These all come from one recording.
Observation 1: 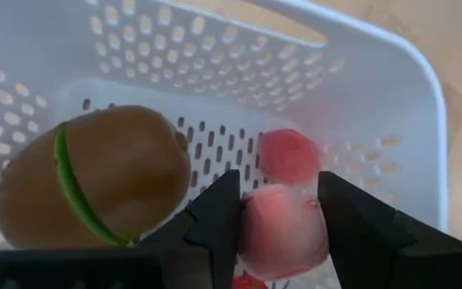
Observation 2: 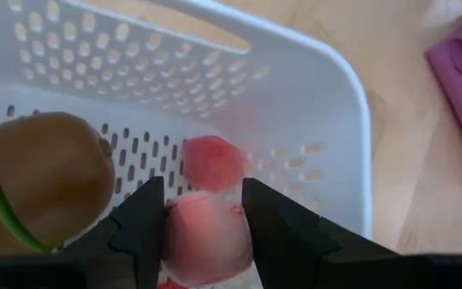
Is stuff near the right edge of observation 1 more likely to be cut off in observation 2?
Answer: no
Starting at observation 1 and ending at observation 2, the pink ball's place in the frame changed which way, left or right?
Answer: left
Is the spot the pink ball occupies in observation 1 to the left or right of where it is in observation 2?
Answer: right
